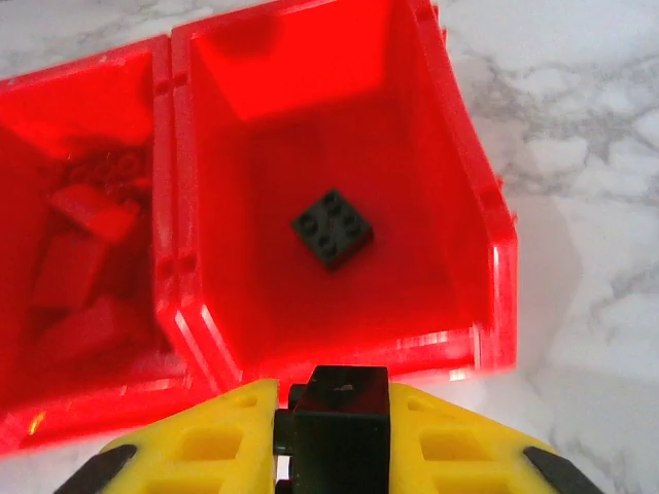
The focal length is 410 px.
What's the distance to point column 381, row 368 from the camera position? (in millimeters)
96 mm

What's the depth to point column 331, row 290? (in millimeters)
218 mm

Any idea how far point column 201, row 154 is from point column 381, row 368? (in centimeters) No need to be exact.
12 cm

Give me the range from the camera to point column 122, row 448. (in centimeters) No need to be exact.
6 cm

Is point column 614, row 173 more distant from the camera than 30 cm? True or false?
false

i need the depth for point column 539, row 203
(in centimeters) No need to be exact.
22 cm

